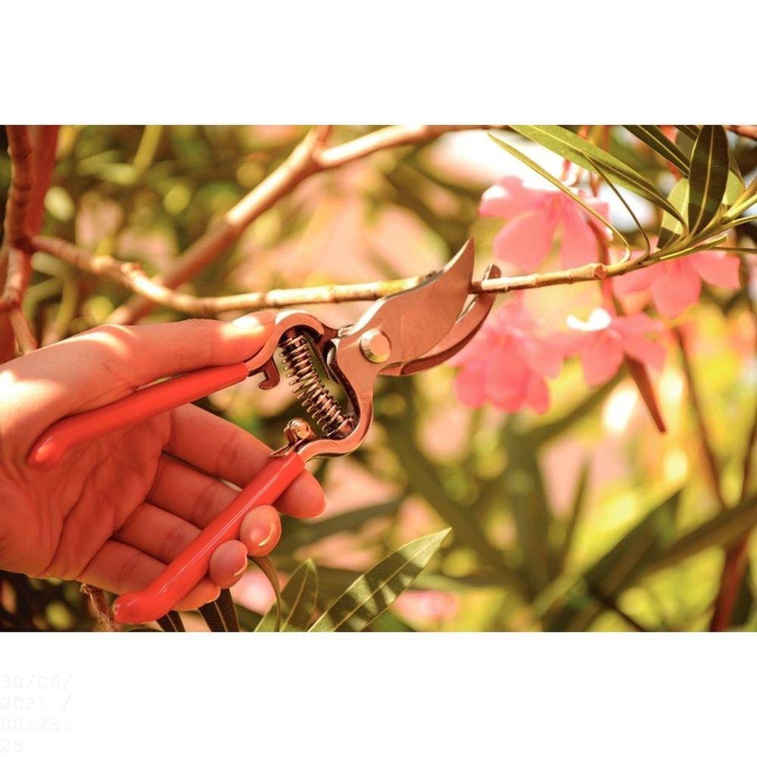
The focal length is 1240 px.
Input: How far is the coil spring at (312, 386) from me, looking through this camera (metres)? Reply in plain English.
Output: The camera is separated from the coil spring at (312, 386) by 0.482 m.
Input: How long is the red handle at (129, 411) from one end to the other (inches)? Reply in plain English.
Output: The physical length of the red handle at (129, 411) comes to roughly 3.4 in.
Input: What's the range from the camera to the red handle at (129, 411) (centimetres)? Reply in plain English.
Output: Looking through the camera, the red handle at (129, 411) is about 44.8 cm away.
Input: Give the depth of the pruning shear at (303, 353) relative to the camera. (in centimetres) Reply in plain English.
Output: Looking through the camera, the pruning shear at (303, 353) is about 48.4 cm away.
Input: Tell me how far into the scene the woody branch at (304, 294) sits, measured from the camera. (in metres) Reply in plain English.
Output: Measured from the camera, the woody branch at (304, 294) is 0.494 m away.
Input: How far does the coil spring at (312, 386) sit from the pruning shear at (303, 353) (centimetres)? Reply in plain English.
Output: The estimated distance from the coil spring at (312, 386) to the pruning shear at (303, 353) is 1.3 cm.
